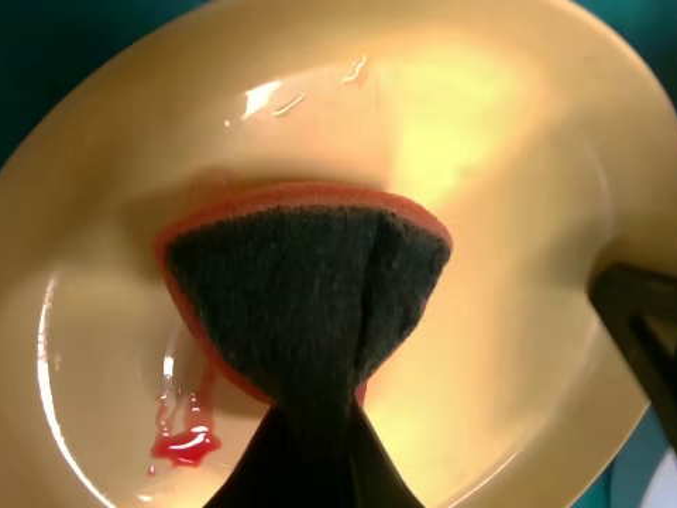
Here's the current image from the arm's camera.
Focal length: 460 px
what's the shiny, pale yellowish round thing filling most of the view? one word plate
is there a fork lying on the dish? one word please no
Which one is more in the foreground, the red-edged dark sponge @ (x=299, y=288) or the plate @ (x=511, y=157)? the red-edged dark sponge
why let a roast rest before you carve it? so it keeps its juices
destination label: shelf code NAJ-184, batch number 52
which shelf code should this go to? it should go to shelf code NAJ-184.
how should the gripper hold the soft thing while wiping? firmly, with light downward pressure
